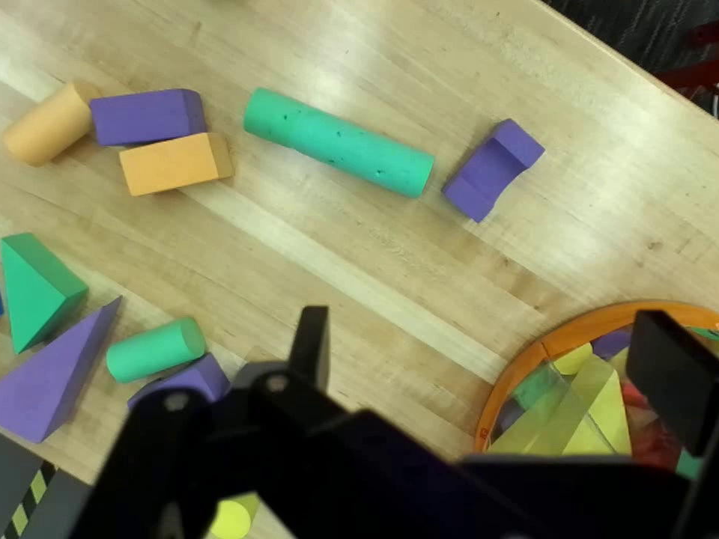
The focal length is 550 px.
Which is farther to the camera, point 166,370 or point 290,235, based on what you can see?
point 166,370

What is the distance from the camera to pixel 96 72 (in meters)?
0.478

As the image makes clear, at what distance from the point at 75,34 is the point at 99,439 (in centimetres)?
37.0

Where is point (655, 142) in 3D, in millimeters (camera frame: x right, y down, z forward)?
(248, -106, 451)

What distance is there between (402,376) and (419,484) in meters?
0.428

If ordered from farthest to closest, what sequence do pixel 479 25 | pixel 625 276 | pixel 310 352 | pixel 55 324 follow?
pixel 55 324 → pixel 625 276 → pixel 479 25 → pixel 310 352

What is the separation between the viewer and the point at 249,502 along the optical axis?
1.524ft

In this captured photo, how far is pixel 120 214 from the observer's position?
1.637 ft

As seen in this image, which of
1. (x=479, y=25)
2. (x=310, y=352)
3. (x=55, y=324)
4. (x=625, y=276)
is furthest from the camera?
(x=55, y=324)

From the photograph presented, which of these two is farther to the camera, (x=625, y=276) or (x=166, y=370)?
(x=166, y=370)

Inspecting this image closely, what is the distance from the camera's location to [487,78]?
45.1 centimetres

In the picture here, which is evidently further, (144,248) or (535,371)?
(144,248)

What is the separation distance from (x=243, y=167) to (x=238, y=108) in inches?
1.96

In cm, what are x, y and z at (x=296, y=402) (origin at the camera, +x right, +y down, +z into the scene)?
(-1.2, 2.6, 10.8)

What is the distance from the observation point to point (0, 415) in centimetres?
50.0

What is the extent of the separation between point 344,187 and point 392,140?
0.058 metres

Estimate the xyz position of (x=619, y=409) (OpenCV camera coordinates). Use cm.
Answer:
(18.9, 10.2, 39.4)

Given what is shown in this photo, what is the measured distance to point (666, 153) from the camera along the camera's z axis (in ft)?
1.484

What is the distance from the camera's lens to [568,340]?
450 mm

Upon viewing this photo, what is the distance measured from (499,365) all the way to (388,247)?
0.147 metres

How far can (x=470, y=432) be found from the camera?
50.4 cm

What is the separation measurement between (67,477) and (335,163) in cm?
166.5

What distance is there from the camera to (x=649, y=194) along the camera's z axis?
1.507ft
